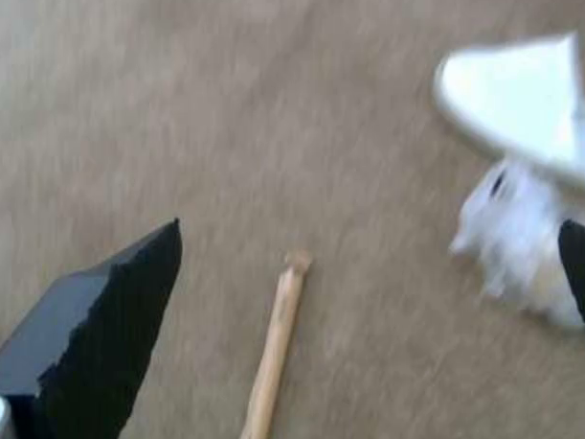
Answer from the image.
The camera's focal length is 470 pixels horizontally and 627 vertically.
- How much distance separates the camera from point <409, 257>? No need to be exact.
- 40 centimeters
- The crumpled white wrapper at <511, 244> and point <202, 255>: which is further from the camera?
- Point <202, 255>
- Quick one: depth of point <318, 116>? No need to be exact.
- 51 centimeters
- Tell me if point <576, 25> is farther away than point <347, 242>. (yes/no)
- Yes
